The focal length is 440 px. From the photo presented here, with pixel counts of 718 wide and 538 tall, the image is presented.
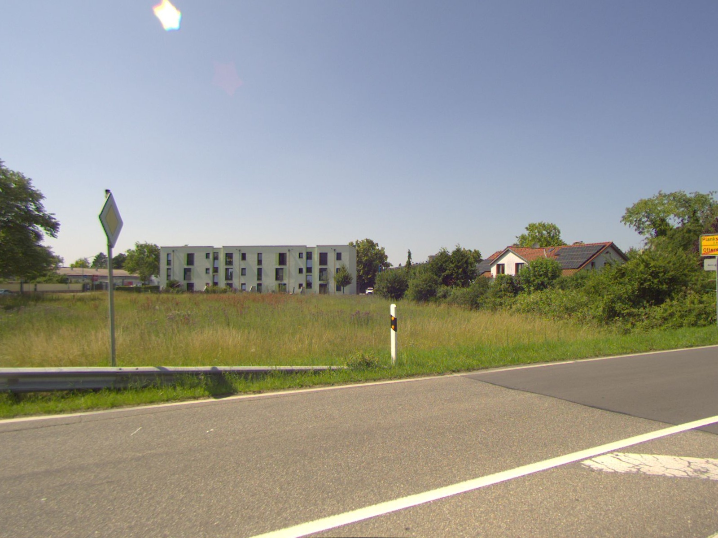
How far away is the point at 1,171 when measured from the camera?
45843 millimetres

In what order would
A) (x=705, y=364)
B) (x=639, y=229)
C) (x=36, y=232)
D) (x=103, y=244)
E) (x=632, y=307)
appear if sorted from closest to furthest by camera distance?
(x=103, y=244)
(x=705, y=364)
(x=632, y=307)
(x=639, y=229)
(x=36, y=232)

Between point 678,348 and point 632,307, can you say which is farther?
point 632,307

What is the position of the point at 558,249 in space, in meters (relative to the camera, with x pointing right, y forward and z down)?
(23.35, 51.69, -2.13)

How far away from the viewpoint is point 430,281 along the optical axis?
4877 centimetres

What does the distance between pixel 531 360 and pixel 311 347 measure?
7.58 meters

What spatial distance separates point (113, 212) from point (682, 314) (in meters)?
20.4

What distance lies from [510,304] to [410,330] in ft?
52.0

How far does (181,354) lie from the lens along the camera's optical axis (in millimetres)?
11528

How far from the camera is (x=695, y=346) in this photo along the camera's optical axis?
10409 mm

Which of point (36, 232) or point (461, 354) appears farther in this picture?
point (36, 232)

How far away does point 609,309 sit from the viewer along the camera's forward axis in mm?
21985

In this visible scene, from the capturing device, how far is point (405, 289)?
188ft

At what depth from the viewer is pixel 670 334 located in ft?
41.0

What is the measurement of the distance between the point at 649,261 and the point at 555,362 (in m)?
15.8

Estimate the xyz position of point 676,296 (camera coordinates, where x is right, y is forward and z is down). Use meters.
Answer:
(14.14, 19.53, 1.16)

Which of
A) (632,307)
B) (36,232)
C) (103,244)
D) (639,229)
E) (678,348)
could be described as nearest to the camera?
(103,244)

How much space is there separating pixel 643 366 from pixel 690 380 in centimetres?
126

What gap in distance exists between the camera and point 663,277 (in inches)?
808

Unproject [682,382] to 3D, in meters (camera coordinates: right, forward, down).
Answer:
(4.86, 6.59, 1.65)

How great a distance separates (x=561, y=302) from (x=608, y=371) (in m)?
20.0

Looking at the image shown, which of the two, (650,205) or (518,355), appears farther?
(650,205)

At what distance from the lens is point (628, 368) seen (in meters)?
7.85
